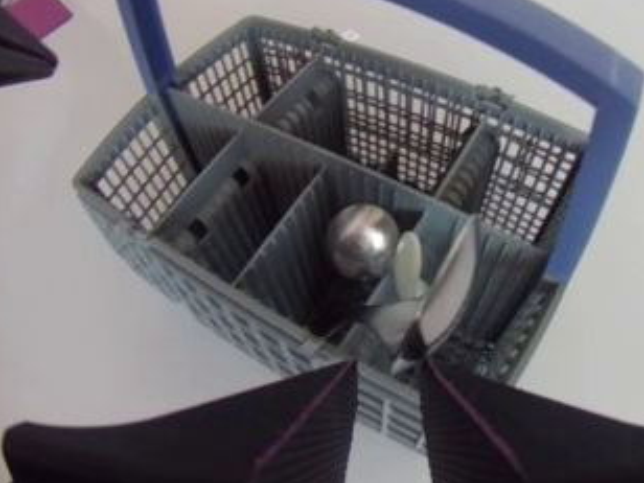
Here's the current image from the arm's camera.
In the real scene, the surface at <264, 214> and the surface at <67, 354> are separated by 18.3 cm, point to point.
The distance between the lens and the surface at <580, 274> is 28.5 cm.
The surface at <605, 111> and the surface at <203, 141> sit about 21.7 cm from each other.
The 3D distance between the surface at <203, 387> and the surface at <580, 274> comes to 25.6 cm.
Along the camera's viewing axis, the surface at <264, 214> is 26.5 cm out.
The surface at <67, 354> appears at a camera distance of 30.1 cm.
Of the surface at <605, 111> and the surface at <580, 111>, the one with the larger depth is the surface at <580, 111>.
